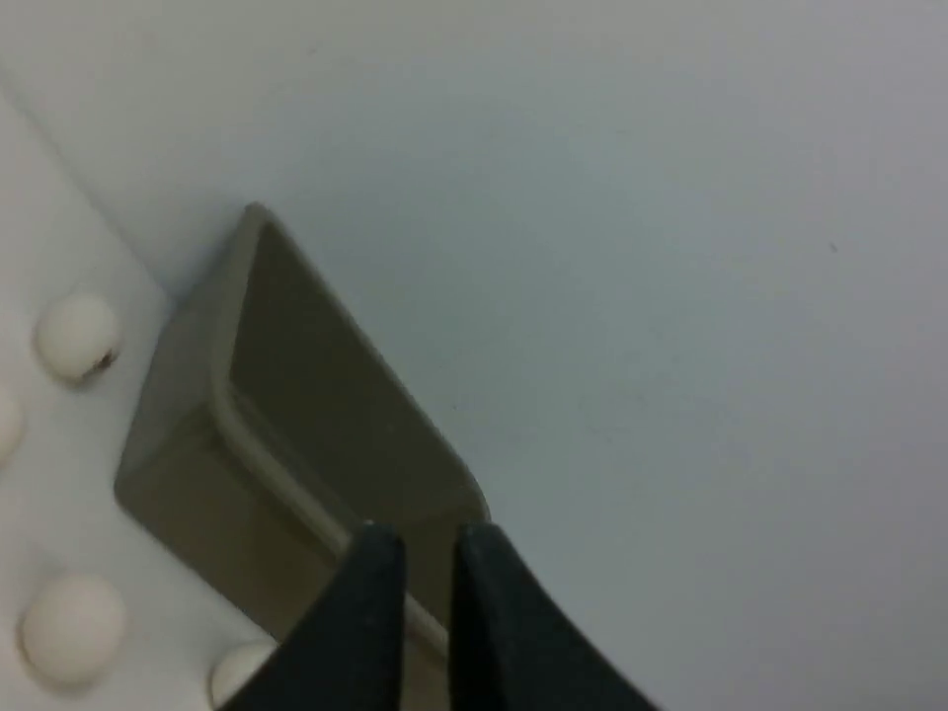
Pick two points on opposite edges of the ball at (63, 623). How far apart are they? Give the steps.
Physical size ≈ 3.9 cm
Edges: (28, 606), (116, 650)
Size in the image = √((116 − 28)² + (650 − 606)²) = 98 px
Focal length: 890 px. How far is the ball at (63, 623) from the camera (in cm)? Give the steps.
Distance from the camera = focal length × physical size / size in the image = 890 × 3.9 / 98 = 35.4 cm
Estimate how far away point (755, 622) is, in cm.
78.2
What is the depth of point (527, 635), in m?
0.086
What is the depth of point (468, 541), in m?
0.109
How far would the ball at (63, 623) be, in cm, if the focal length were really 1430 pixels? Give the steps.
Distance from the camera = focal length × physical size / size in the image = 1430 × 3.9 / 98 = 56.9 cm
